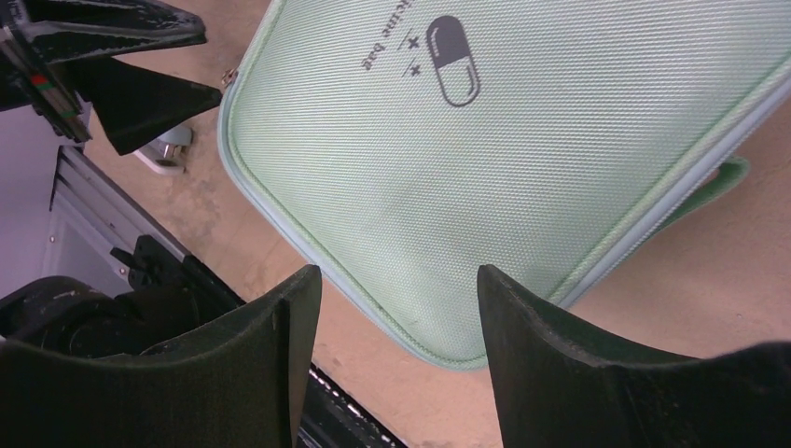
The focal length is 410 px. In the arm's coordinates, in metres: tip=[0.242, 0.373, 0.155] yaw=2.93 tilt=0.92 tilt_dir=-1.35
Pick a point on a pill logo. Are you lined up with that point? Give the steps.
Pill logo: at (446, 37)
Going straight down, the gripper lands at: (448, 255)
Error right in the picture ≈ 0.001 m
Error up in the picture ≈ 0.096 m
Picture right, in the arm's axes = (cos(yaw), sin(yaw)) = (cos(2.93), sin(2.93)) = (-0.978, 0.210)
Picture up, in the arm's axes = (-sin(yaw), cos(yaw)) = (-0.210, -0.978)
Move = error right × picture right + error up × picture up = 0.001 × (-0.978, 0.210) + 0.096 × (-0.210, -0.978) = (-0.021, -0.094) m
Goal = tip + move = (0.242, 0.373) + (-0.021, -0.094) = (0.221, 0.279) m
Length of the move = √((-0.021)² + (-0.094)²) = 0.096 m
Lined up (within 0.02 m)? 0.096 ≥ 0.02, so no
